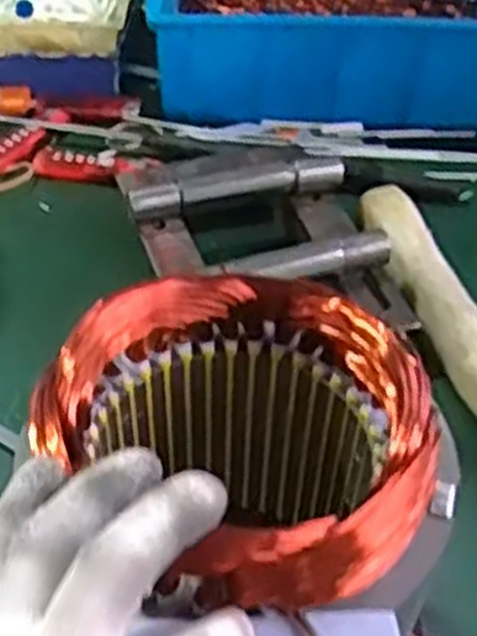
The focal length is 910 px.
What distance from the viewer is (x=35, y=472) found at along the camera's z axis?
0.891 feet

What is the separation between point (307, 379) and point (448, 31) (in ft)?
1.38

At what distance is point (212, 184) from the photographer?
0.63m

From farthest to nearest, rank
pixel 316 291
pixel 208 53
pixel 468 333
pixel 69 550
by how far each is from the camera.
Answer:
pixel 208 53
pixel 468 333
pixel 316 291
pixel 69 550

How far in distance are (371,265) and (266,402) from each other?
22.9 centimetres

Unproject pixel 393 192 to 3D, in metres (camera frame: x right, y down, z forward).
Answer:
(0.102, -0.080, 0.649)

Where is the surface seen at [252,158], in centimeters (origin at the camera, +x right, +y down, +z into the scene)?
(0.7, -10.7, 66.2)

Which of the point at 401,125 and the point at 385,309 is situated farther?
the point at 401,125

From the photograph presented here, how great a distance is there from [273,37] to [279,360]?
1.338ft

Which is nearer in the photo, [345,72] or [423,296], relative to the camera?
[423,296]

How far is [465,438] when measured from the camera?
52.4 centimetres

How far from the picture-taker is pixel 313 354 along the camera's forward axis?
0.36 metres

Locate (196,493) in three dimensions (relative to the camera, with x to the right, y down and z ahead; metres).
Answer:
(-0.012, 0.050, 0.252)

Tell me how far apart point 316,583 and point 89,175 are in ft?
1.59

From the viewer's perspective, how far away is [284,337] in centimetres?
36.4

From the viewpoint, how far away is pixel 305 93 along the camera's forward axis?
29.30 inches

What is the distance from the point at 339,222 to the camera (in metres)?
0.63

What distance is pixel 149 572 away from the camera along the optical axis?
235 mm

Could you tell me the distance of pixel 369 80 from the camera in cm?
72.9

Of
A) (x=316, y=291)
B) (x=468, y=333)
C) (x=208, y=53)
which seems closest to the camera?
(x=316, y=291)

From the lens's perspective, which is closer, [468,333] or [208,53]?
[468,333]

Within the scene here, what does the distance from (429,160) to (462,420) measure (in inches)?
10.70
